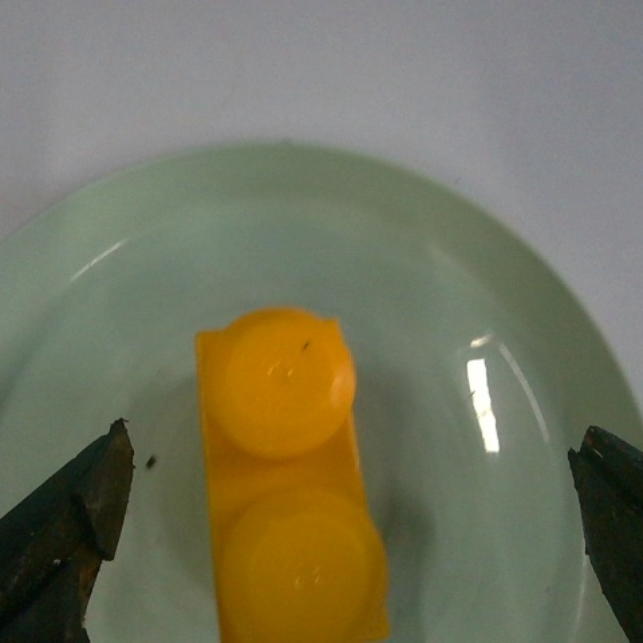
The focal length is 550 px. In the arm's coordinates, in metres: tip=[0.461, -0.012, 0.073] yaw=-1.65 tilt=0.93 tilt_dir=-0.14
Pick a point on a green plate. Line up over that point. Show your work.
Green plate: pixel (62, 281)
Going straight down, the gripper lands at: (351, 459)
Offset right in the image: about -0.068 m
Offset up in the image: about 0.052 m
Image right, in the arm's axes = (cos(yaw), sin(yaw)) = (cos(-1.65), sin(-1.65)) = (-0.079, -0.997)
Image up, in the arm's axes = (-sin(yaw), cos(yaw)) = (0.997, -0.079)
Move = offset right * image right + offset up * image up = -0.068 * (-0.079, -0.997) + 0.052 * (0.997, -0.079) = (0.057, 0.064) m
New position = tip + move = (0.461, -0.012) + (0.057, 0.064) = (0.518, 0.052) m
Distance to move = sqrt(0.057^2 + 0.064^2) = 0.086 m
Already lined up (within 0.02 m)? 0.086 >= 0.02, so no
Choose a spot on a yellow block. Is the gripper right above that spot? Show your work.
Yellow block: pixel (287, 472)
Going straight down, the gripper lands at: (351, 459)
Offset right in the image: about -0.012 m
Offset up in the image: about -0.003 m
Image right, in the arm's axes = (cos(yaw), sin(yaw)) = (cos(-1.65), sin(-1.65)) = (-0.079, -0.997)
Image up, in the arm's axes = (-sin(yaw), cos(yaw)) = (0.997, -0.079)
Move = offset right * image right + offset up * image up = -0.012 * (-0.079, -0.997) + (-0.003) * (0.997, -0.079) = (-0.002, 0.012) m
New position = tip + move = (0.461, -0.012) + (-0.002, 0.012) = (0.459, 0.000) m
Distance to move = sqrt((-0.002)^2 + 0.012^2) = 0.012 m
Lined up (within 0.02 m)? 0.012 < 0.02, so yes
